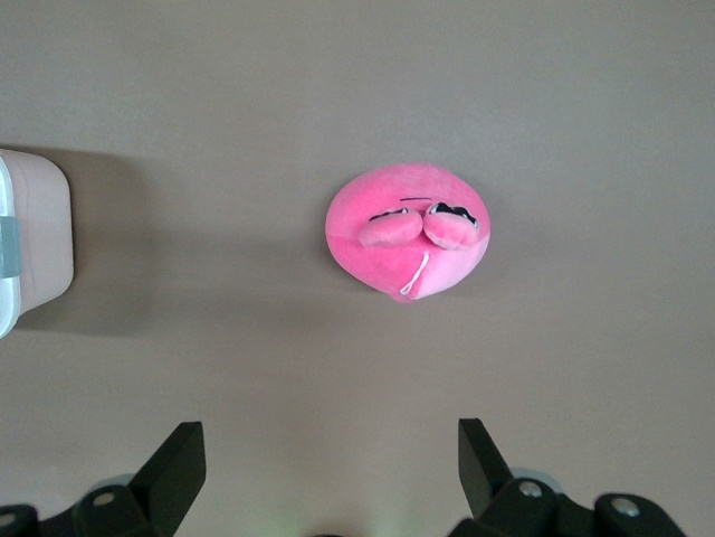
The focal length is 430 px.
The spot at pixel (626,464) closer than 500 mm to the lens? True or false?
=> false
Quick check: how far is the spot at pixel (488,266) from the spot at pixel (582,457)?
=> They're about 321 mm apart.
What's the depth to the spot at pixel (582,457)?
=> It's about 627 mm away.
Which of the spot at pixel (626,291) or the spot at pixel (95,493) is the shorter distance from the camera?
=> The spot at pixel (95,493).
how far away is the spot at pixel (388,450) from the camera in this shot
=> Estimated at 634 mm.
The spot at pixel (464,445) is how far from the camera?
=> About 139 mm.
